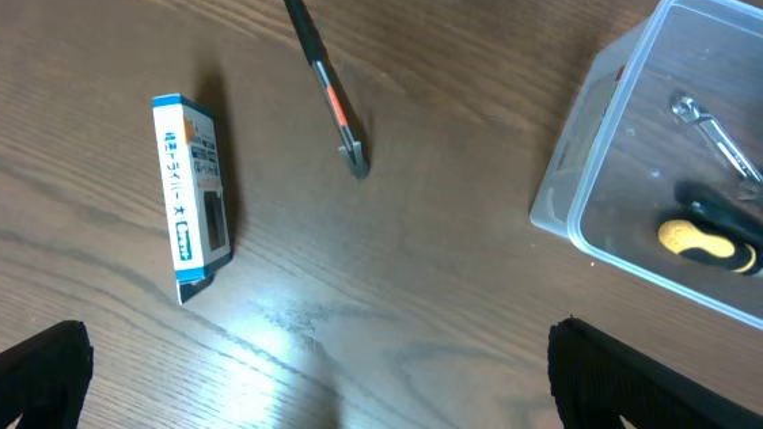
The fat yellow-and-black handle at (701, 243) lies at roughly thirty-four centimetres from the camera.
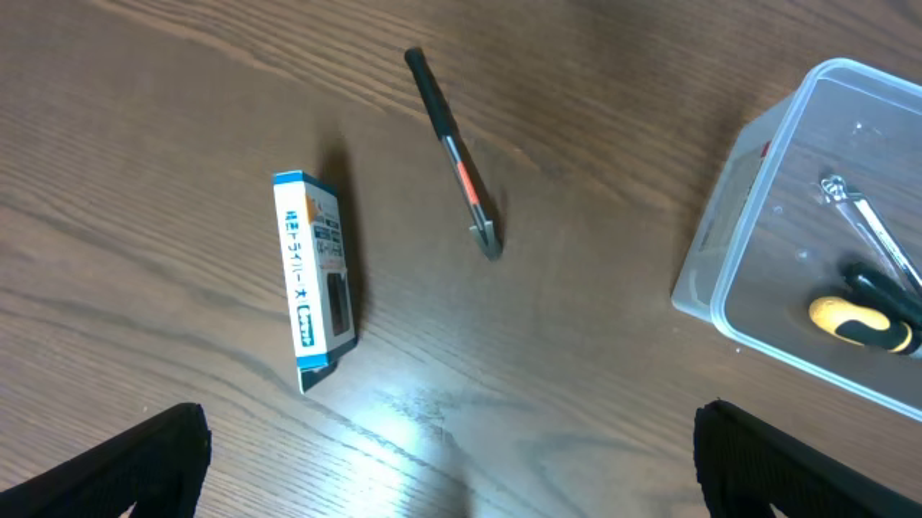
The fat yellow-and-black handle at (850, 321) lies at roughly thirty-four centimetres from the camera.
